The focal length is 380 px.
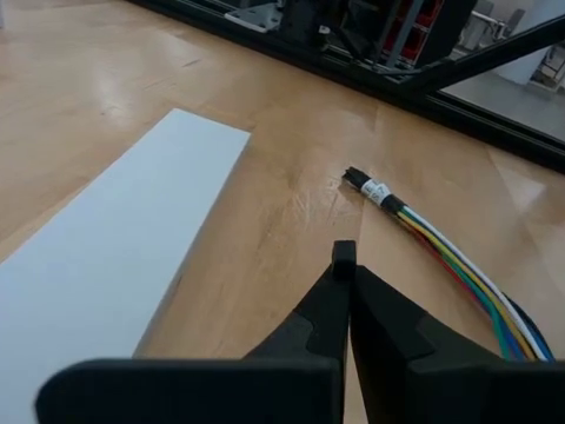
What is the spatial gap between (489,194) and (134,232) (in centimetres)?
27.4

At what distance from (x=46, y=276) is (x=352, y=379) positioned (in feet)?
0.367

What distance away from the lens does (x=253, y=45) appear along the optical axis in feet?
1.385

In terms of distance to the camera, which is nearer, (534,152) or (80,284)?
(80,284)

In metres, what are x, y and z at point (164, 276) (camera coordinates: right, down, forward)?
(-0.044, 0.024, 0.146)

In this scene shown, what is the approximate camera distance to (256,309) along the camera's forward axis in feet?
0.493

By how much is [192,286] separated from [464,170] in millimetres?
276

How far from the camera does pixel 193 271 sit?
158mm

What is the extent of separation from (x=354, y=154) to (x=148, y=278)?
19.2cm

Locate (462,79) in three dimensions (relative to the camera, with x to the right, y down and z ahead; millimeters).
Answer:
(191, -141, 389)

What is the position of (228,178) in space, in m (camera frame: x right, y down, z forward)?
(-0.029, -0.019, 0.216)

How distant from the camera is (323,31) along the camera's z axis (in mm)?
424

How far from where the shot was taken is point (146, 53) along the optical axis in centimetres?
33.0

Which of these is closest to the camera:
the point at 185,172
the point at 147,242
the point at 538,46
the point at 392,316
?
the point at 392,316

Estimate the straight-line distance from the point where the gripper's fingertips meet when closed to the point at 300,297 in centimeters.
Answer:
5.7

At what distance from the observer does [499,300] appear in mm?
178

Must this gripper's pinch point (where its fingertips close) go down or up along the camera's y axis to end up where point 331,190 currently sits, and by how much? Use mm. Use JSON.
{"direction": "up", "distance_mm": 34}

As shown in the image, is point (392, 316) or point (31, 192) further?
point (31, 192)

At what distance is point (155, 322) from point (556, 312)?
0.692 feet

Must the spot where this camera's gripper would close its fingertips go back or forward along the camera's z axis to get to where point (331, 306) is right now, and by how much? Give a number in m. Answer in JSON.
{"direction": "back", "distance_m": 0.031}

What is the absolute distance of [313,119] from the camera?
32.2cm

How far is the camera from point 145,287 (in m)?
0.140

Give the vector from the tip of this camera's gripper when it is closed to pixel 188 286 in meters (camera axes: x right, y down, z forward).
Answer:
(-0.055, 0.009, 0.043)

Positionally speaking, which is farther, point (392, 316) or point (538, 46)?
point (538, 46)

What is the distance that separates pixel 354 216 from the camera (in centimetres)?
22.2

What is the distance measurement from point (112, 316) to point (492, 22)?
371.4 cm

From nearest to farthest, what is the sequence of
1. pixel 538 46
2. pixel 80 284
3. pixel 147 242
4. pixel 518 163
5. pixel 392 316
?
pixel 392 316
pixel 80 284
pixel 147 242
pixel 538 46
pixel 518 163
